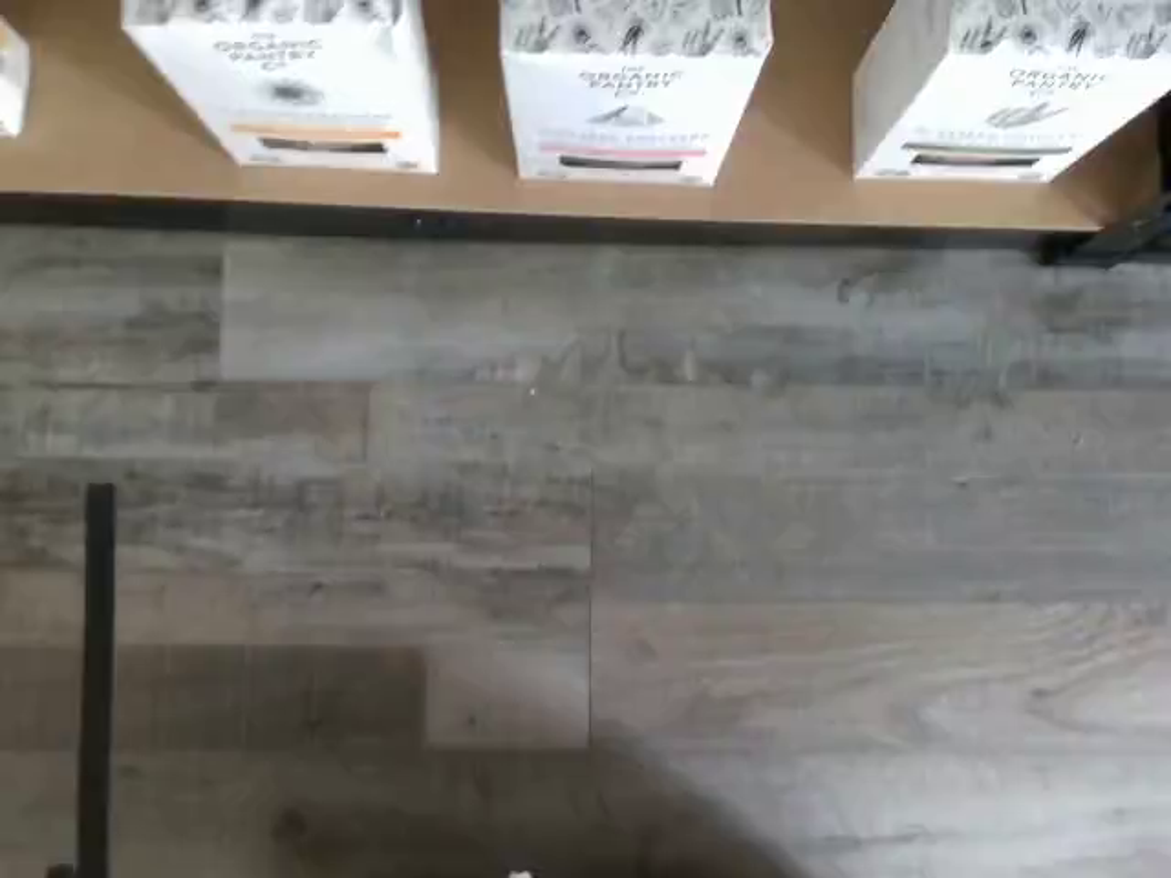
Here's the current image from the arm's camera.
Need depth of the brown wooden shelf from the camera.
0.667 metres.
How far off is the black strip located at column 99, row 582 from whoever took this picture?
Close to 0.717 metres.
